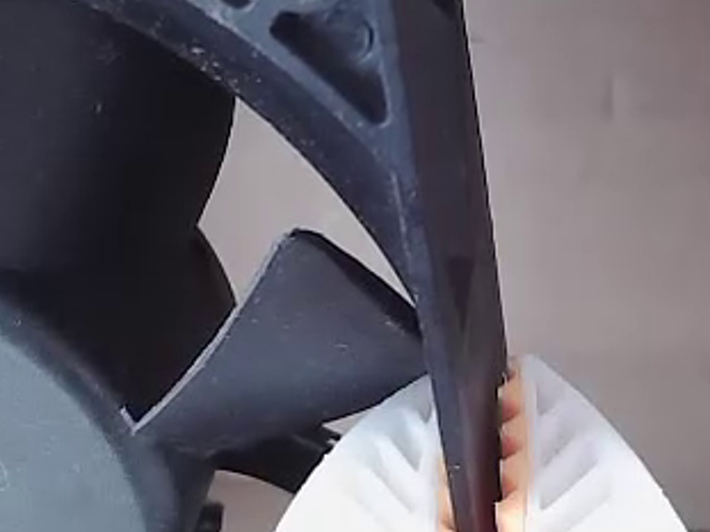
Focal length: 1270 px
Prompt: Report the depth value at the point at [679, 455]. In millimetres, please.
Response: 216 mm

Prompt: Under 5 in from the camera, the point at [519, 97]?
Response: no

